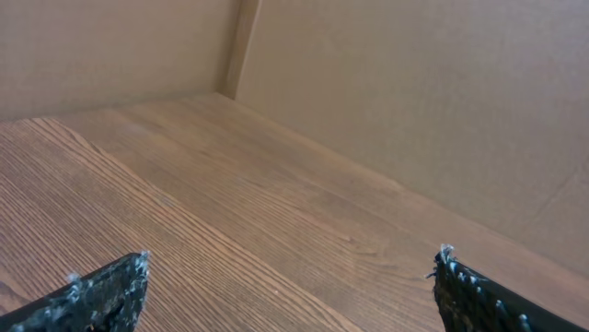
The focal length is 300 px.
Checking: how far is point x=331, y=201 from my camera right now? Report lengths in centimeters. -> About 47.8 centimeters from the camera.
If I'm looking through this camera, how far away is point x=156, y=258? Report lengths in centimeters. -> Somewhere near 29.5 centimeters.
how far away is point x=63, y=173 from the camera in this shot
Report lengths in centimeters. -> Maybe 35.8 centimeters.
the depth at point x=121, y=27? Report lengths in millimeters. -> Looks like 513 millimeters.
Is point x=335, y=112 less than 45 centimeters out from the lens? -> Nope
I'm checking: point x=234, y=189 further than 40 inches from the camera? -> Nope
